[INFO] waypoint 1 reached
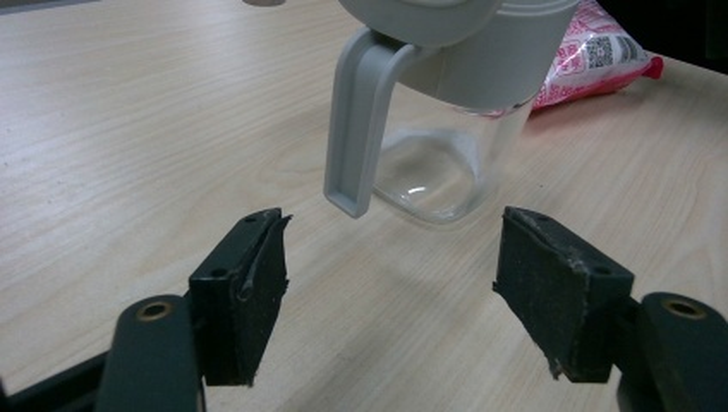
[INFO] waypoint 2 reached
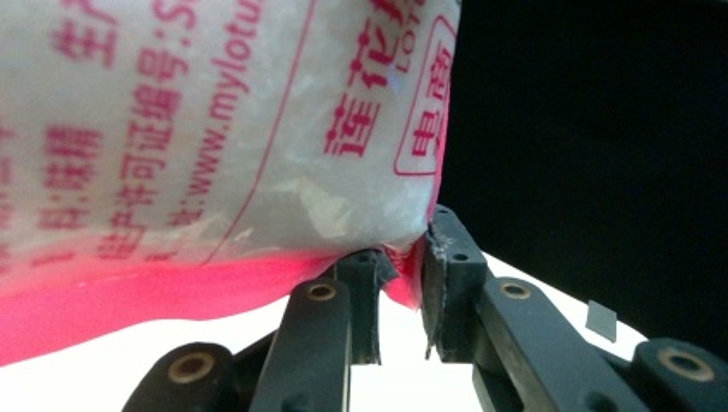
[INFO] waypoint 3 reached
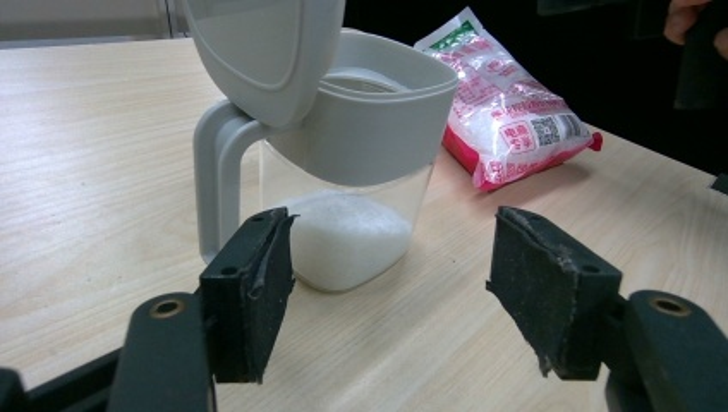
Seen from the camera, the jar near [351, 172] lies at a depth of 14.1 centimeters.
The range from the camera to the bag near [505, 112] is 28.0 centimeters.
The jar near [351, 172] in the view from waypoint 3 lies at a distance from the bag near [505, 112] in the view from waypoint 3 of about 18.7 centimeters.
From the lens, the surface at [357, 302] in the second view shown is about 8.0 centimeters away.
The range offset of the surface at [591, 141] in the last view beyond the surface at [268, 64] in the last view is 19.9 centimeters.
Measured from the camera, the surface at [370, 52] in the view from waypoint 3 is 19.0 centimeters away.
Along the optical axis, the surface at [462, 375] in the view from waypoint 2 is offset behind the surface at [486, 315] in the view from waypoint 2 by 11.8 centimeters.
